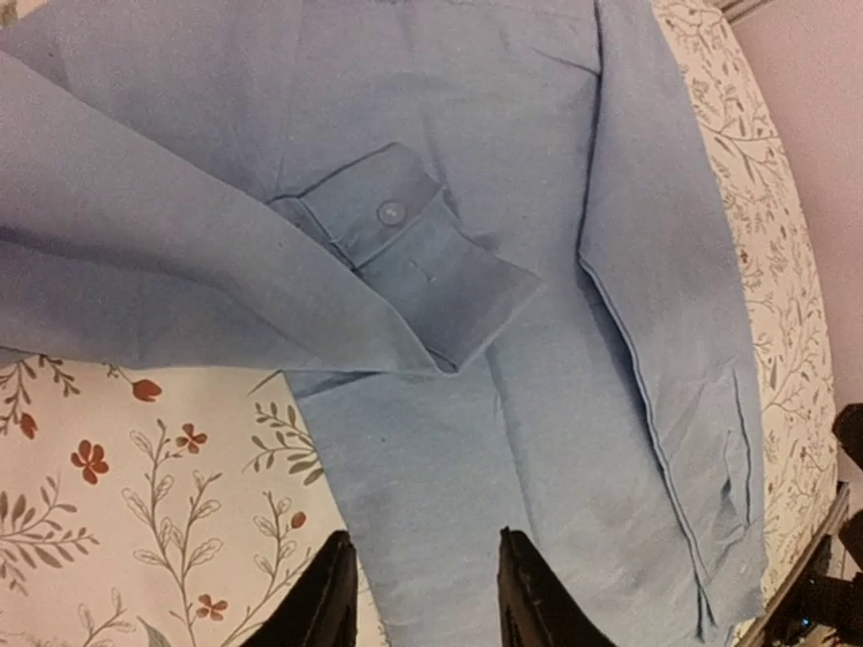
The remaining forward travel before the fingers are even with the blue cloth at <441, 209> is 6.1 in.
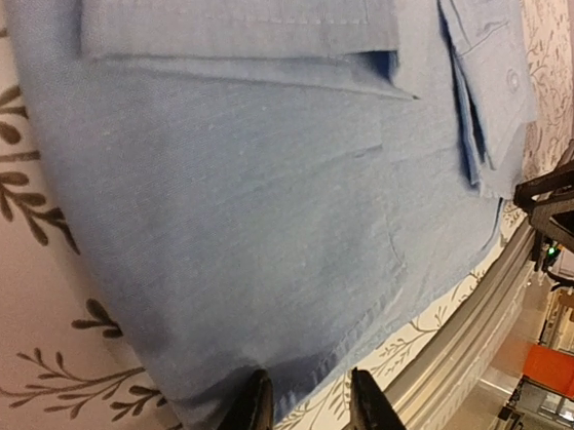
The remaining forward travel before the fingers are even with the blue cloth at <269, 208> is 0.5 in.
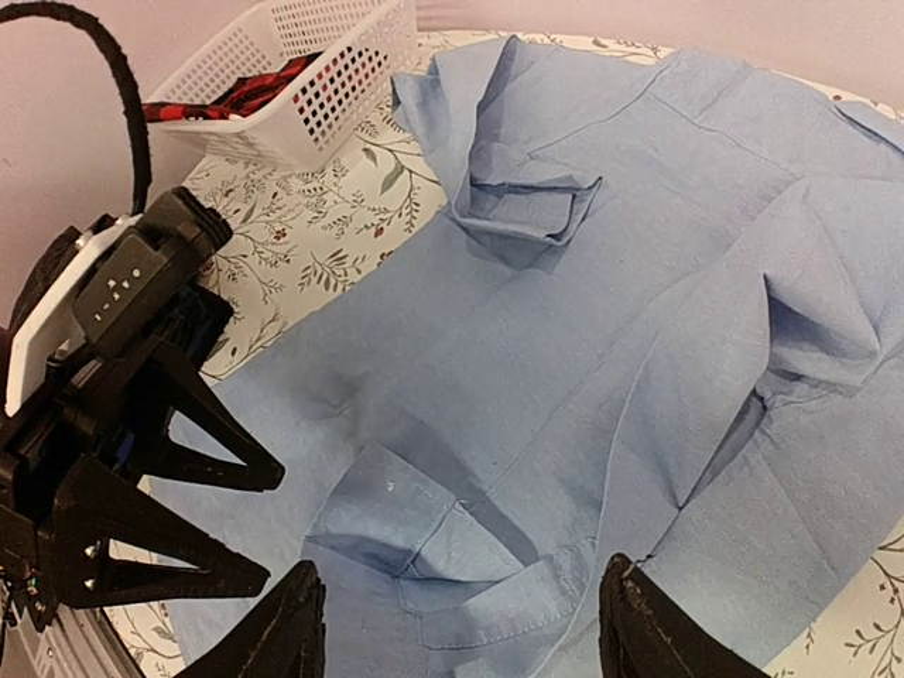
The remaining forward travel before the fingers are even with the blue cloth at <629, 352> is 6.6 in.
